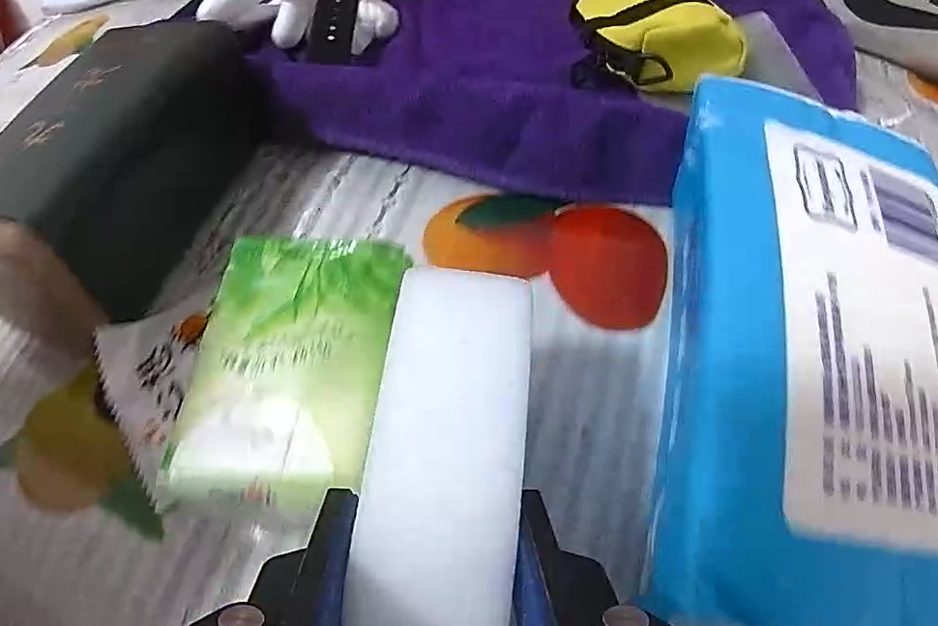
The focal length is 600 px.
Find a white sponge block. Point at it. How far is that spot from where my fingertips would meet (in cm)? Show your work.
Where the fingertips would meet: at (438, 519), depth ~ 12.9 cm
White sponge block: at (433, 542), depth ~ 9.8 cm
Ahead = object depth - fingertip depth = 9.8 - 12.9 = -3.1 cm
Right of the fingertips ~ -0.1 cm
Down from the fingertips ~ -0.4 cm
Straight-line distance = sqrt(ahead**2 + right**2 + down**2) = sqrt((-3.1)**2 + (-0.1)**2 + (-0.4)**2) = 3.1 cm
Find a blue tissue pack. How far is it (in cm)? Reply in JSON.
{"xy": [832, 490], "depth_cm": 9.0}
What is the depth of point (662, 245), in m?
0.20
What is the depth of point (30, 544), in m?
0.15
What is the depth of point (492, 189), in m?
0.21
